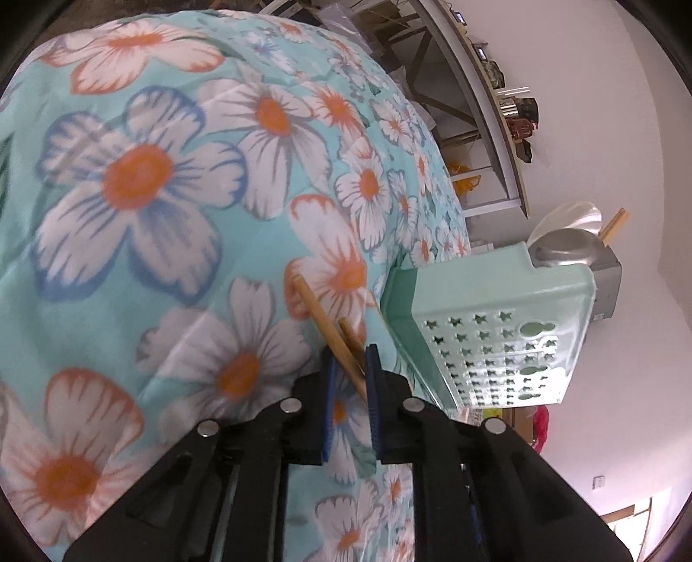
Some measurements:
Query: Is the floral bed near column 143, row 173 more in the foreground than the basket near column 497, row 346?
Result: yes
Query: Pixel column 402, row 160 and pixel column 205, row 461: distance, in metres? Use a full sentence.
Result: A straight line from pixel column 402, row 160 to pixel column 205, row 461 would be 0.240 m long.
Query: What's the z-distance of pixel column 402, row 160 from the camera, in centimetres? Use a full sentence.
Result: The camera sees pixel column 402, row 160 at a depth of 21.1 cm.
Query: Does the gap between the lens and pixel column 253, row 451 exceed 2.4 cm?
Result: yes
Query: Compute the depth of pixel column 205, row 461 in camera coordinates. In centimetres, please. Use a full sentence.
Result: From where the picture was taken, pixel column 205, row 461 is about 5.1 cm away.
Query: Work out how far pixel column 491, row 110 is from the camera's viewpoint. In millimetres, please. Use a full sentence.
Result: Relative to the camera, pixel column 491, row 110 sits at a depth of 592 mm.
